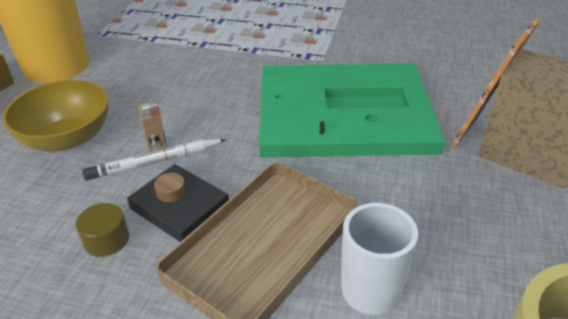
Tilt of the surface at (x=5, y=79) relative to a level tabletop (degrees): 90
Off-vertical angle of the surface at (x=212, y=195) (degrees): 90
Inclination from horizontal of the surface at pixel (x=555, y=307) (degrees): 90
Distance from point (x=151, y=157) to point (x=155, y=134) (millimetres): 23
